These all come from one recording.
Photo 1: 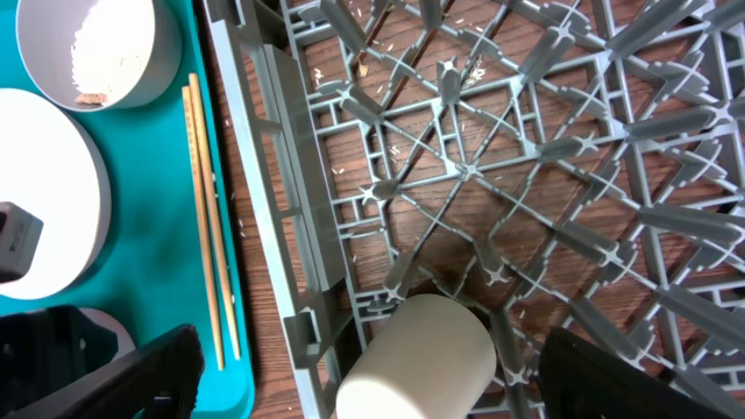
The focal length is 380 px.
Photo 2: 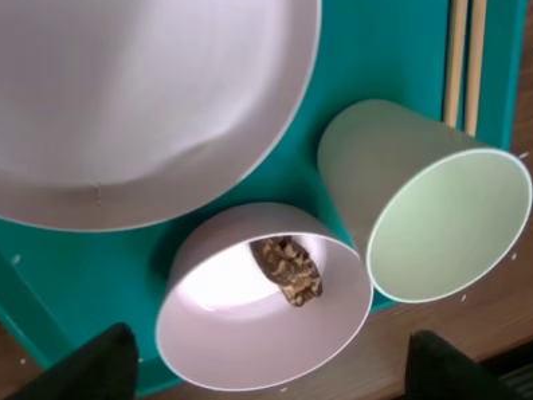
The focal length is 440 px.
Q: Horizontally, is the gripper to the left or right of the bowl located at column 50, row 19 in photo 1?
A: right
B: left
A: A
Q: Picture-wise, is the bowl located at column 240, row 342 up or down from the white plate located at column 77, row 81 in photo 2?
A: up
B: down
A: B
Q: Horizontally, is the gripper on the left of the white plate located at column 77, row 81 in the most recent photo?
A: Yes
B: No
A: B
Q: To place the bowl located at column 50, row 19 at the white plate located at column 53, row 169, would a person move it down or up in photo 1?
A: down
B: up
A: A
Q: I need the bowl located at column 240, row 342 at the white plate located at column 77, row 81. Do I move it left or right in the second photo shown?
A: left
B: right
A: A
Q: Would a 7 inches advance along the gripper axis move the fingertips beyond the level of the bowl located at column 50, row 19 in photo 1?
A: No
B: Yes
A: A
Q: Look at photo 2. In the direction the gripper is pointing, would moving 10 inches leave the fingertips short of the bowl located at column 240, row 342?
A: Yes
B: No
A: B
